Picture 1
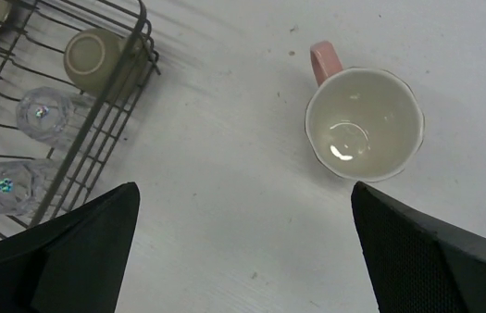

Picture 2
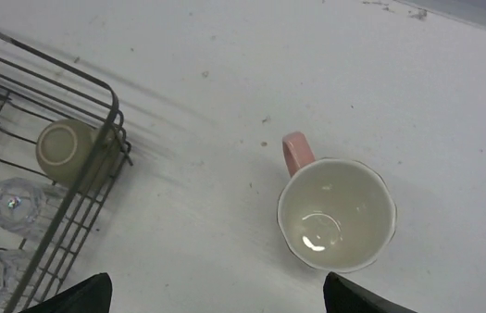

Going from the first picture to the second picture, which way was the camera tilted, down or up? up
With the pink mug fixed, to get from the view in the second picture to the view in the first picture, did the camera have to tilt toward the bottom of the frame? yes
